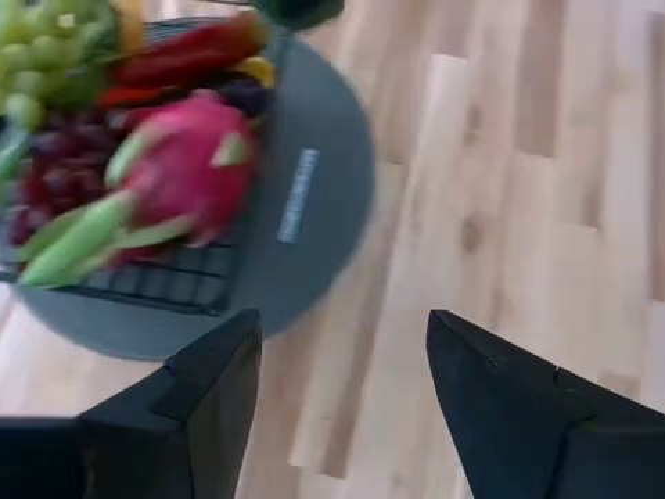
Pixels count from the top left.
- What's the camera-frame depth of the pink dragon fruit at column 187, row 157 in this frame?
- approx. 28 centimetres
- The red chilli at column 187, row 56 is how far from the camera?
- approx. 33 centimetres
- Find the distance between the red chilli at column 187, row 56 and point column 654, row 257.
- approx. 42 centimetres
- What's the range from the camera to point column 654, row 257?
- approx. 40 centimetres
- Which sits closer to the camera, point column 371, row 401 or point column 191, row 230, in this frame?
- point column 191, row 230
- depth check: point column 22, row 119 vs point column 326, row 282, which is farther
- point column 326, row 282
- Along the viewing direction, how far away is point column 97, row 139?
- approx. 29 centimetres
